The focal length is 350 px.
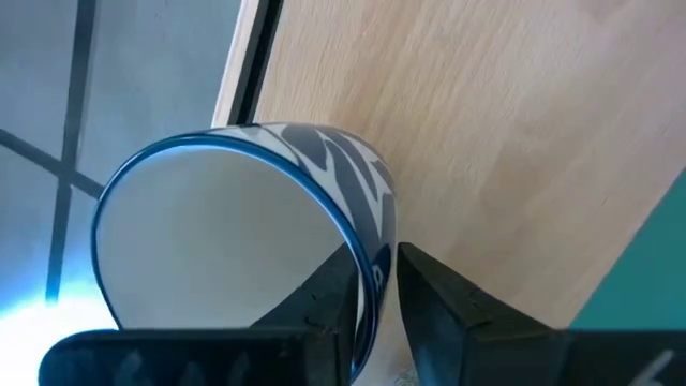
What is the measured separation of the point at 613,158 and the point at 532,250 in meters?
0.054

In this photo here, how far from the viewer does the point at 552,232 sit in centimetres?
16.6

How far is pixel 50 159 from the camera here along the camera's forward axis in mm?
1469

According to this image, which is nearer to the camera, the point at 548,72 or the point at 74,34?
the point at 548,72

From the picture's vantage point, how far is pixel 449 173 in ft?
0.563

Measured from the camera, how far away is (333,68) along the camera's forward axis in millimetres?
172

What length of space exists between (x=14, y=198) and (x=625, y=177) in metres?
2.204

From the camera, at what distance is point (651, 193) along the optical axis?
0.152 m

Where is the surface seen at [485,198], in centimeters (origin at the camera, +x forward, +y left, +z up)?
(17.0, -6.8, -0.1)

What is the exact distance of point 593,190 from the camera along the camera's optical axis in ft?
0.515

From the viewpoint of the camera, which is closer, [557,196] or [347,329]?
[347,329]

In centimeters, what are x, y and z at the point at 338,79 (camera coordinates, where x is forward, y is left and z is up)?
(17.3, 0.4, 5.8)

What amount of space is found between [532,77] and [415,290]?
120 mm

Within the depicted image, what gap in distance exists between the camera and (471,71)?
157mm

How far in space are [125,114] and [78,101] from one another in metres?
0.224

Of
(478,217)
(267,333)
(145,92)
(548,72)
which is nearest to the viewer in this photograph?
(267,333)

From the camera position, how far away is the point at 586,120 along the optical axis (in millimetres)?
150

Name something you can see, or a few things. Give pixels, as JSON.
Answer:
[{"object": "blue-and-white patterned mug", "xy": [237, 236]}]
